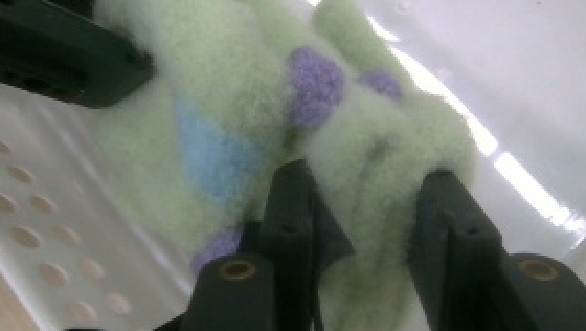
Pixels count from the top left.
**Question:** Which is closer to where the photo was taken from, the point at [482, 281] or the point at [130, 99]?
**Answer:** point at [482, 281]

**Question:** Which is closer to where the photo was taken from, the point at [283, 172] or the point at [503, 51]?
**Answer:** point at [283, 172]

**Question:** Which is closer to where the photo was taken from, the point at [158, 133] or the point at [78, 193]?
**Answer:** point at [158, 133]

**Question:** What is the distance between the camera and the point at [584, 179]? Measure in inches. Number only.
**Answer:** 5.5

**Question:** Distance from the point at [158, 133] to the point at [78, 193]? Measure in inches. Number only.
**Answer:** 4.0

